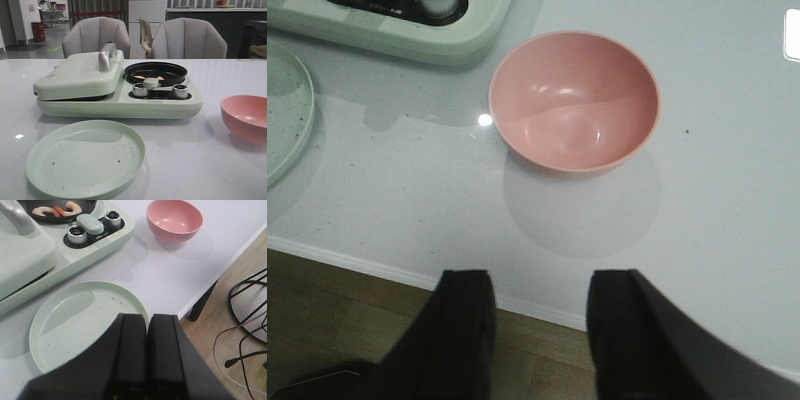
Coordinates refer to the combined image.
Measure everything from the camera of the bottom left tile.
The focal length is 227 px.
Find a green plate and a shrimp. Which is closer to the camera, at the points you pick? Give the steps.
Green plate: pixel (79, 317), depth ≈ 39.2 cm
Shrimp: pixel (54, 212), depth ≈ 46.8 cm
Comparison: 39.2 < 46.8
Closer to the camera: green plate
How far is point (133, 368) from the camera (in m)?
0.074
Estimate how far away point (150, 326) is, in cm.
10.2
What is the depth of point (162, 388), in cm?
6.8
